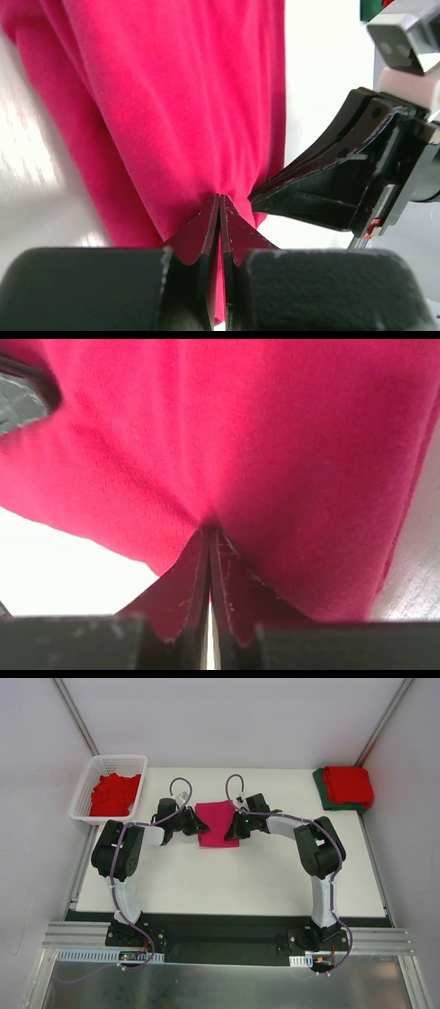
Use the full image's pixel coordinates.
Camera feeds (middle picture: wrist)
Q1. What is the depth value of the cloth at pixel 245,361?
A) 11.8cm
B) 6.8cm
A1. A

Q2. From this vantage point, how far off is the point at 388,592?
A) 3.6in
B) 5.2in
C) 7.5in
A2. B

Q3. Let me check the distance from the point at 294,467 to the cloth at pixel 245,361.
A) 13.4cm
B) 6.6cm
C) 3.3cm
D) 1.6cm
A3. C

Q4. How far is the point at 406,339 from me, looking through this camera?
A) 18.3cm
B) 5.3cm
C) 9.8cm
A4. C

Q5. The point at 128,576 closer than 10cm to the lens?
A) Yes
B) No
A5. B

